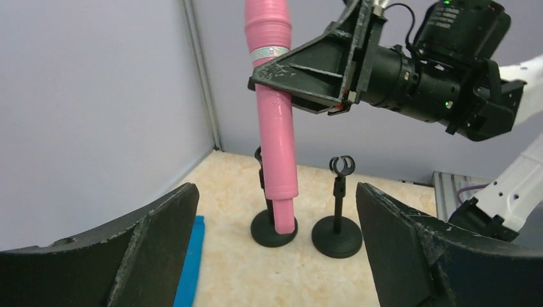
Q1. What distance lies between the pink microphone and the tips of the gripper in cm? Just the number.
A1. 16.2

